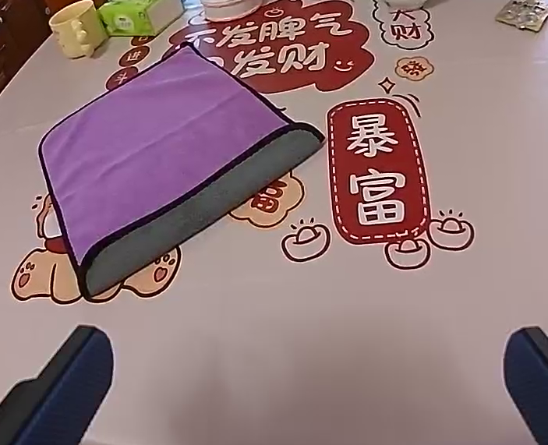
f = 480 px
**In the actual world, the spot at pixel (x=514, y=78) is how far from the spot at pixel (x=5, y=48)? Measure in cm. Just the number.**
192.0

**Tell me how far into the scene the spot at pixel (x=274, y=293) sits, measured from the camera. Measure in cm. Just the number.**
41.2

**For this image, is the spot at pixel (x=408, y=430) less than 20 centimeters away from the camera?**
No

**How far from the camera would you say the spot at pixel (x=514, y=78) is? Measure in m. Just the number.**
0.528

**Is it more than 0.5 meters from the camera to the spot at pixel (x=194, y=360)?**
No

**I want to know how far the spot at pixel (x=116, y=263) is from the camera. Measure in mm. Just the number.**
448

